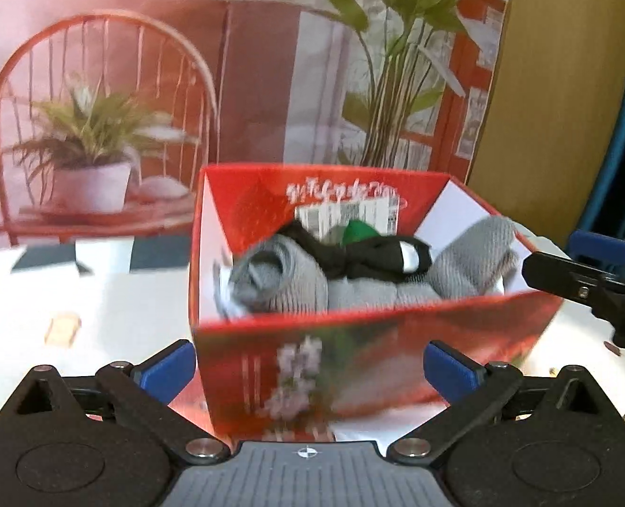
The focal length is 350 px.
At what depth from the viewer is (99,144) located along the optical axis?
0.453 m

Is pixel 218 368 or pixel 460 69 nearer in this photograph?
pixel 218 368

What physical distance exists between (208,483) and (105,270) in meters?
0.400

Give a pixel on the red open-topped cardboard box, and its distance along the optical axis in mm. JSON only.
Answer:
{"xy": [362, 332], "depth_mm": 195}

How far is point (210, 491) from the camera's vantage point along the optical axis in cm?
4.7

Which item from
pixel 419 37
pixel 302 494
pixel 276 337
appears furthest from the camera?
pixel 419 37

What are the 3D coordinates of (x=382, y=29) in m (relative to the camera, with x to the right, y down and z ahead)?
(0.109, -0.347, 0.463)

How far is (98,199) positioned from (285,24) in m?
0.399

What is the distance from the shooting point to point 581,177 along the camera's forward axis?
56.7cm

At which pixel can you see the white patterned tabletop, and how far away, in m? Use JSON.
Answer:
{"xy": [92, 313], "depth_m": 0.317}

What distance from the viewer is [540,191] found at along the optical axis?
610mm

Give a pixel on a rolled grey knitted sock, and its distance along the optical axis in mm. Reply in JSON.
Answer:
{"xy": [281, 276], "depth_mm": 222}

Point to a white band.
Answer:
(410, 257)

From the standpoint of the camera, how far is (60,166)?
17.63 inches

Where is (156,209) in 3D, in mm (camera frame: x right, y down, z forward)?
(-259, -74, 547)

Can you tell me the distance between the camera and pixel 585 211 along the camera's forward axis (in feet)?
1.889

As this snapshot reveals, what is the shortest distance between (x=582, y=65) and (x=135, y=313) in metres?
0.831

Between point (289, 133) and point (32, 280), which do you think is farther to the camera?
point (289, 133)

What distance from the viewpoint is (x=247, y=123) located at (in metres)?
0.509

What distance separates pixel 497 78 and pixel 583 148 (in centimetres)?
23.1

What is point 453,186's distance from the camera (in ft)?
1.312
